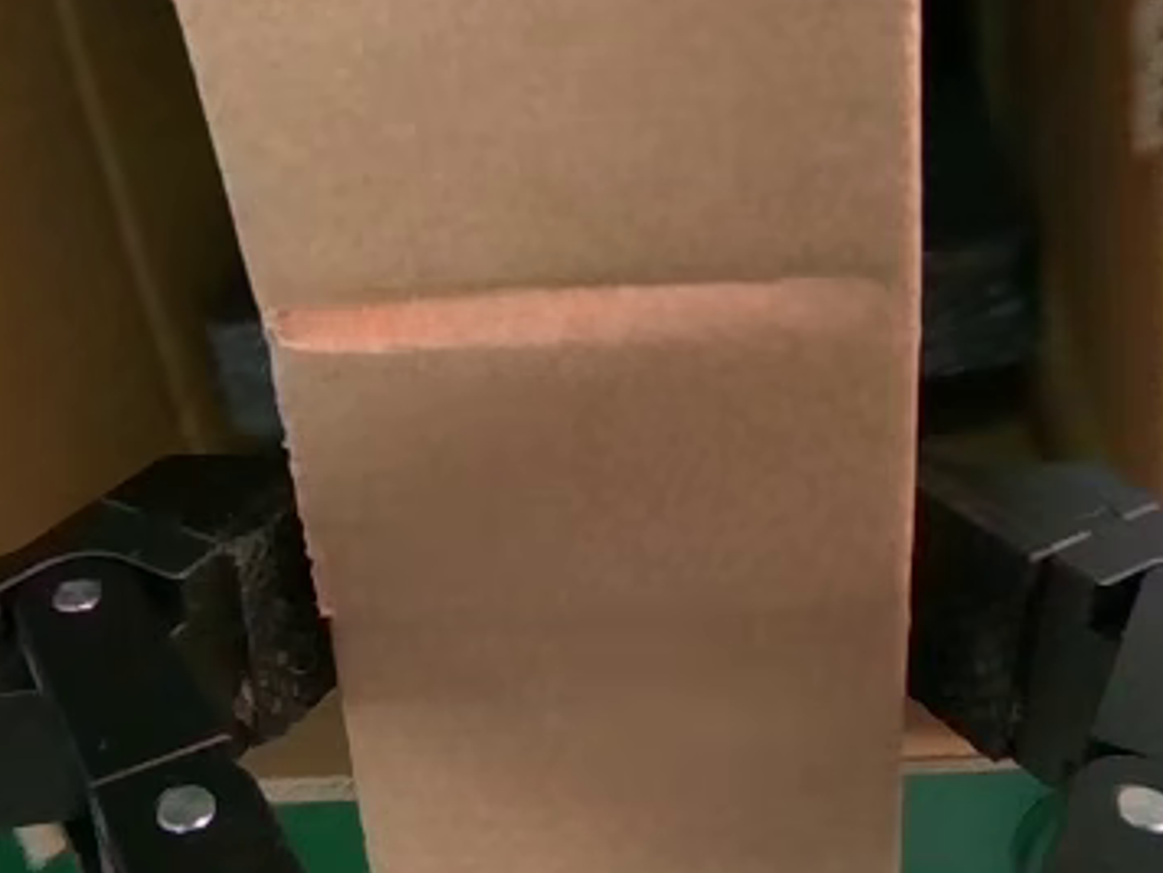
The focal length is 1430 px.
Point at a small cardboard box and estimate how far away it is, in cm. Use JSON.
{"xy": [641, 649], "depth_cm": 13.3}
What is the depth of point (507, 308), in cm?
11.8
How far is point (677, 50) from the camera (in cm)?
10.7
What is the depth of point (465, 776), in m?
0.142
